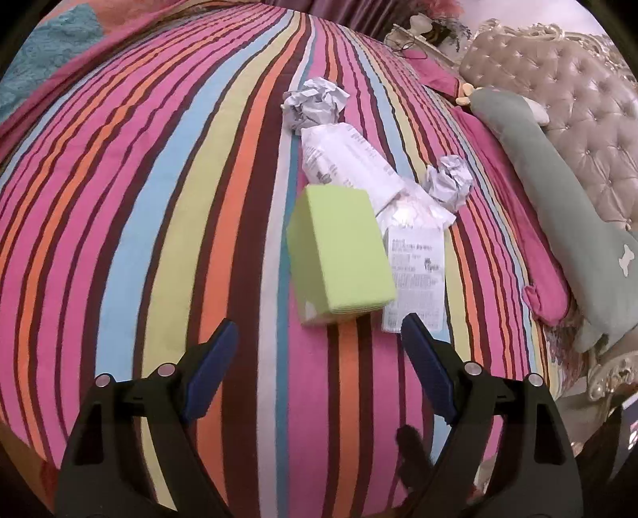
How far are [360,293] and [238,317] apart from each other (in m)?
0.08

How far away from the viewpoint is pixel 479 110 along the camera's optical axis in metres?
0.55

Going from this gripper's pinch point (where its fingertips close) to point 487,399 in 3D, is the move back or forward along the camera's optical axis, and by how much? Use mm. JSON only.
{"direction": "back", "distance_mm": 77}

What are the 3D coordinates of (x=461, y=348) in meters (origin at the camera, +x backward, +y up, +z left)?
(-0.219, -0.096, -0.153)

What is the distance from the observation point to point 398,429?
16.0 cm

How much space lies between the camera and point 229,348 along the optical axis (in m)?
0.10

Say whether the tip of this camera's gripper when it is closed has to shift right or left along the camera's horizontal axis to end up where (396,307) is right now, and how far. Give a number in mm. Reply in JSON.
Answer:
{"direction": "right", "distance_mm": 55}

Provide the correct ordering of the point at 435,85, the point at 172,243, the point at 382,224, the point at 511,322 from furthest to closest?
the point at 435,85 → the point at 511,322 → the point at 382,224 → the point at 172,243

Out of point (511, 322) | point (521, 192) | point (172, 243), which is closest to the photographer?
point (172, 243)

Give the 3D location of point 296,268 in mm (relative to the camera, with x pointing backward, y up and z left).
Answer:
(-172, -6, 15)

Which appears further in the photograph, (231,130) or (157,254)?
(231,130)

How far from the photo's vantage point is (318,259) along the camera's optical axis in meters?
0.14

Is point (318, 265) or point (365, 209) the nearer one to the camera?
point (318, 265)

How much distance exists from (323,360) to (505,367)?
0.27 meters

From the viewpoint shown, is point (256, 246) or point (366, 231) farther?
point (256, 246)

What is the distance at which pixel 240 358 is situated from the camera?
14.6 centimetres

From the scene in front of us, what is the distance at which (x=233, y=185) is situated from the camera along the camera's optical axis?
0.20 metres

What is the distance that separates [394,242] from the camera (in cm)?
17.6

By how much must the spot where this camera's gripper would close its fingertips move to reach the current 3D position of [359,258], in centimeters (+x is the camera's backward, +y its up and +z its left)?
(-1.5, 3.6, -2.5)

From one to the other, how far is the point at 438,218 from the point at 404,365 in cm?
15.9

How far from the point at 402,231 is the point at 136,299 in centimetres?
19.8

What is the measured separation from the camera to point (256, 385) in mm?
143

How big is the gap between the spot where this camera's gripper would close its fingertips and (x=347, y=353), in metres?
0.06

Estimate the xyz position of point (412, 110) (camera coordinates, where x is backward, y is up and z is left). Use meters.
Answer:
(-0.444, 0.333, -0.209)

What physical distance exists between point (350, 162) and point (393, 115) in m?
0.28

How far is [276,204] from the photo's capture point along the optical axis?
0.673 ft

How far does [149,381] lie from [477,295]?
329mm
